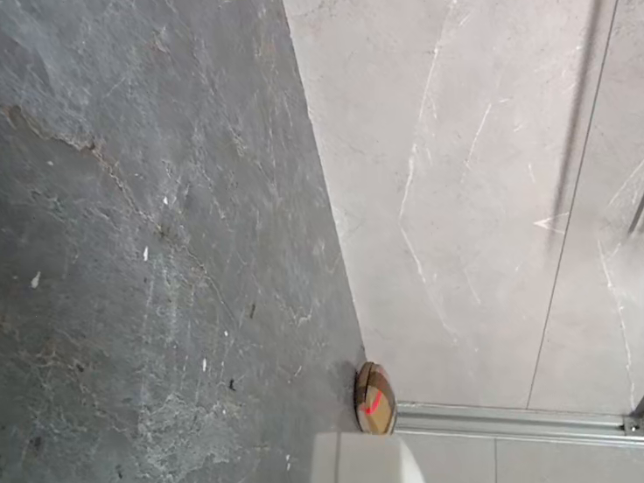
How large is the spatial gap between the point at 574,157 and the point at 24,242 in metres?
0.444

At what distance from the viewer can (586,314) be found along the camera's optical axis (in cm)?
67.2

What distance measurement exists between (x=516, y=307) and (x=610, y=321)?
0.115 metres

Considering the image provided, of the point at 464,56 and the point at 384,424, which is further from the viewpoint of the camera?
the point at 384,424

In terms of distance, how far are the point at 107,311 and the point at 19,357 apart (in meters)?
0.042

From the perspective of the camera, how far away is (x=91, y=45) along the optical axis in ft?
0.656

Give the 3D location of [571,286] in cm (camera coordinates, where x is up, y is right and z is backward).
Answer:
(-4.7, 28.3, -63.1)

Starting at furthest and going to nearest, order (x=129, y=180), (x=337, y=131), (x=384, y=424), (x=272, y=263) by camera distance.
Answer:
(x=384, y=424) > (x=337, y=131) > (x=272, y=263) > (x=129, y=180)

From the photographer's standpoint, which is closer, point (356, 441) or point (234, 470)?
point (356, 441)

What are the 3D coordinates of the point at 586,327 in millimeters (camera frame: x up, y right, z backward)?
(-99, 330, -693)

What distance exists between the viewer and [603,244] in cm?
57.2

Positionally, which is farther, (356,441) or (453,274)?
(453,274)

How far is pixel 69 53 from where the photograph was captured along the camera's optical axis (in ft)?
0.622

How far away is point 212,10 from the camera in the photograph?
0.946ft

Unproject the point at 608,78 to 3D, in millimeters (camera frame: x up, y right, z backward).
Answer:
(117, 220, -427)

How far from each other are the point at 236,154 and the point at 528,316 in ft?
1.620

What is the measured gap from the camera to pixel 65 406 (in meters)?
0.191

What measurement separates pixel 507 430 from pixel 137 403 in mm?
797

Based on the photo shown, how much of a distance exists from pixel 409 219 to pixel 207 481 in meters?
0.354

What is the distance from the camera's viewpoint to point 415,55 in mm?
441

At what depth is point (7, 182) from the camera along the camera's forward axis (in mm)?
168

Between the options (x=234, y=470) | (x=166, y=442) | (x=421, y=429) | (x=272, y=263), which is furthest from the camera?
(x=421, y=429)

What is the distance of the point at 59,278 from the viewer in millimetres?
187
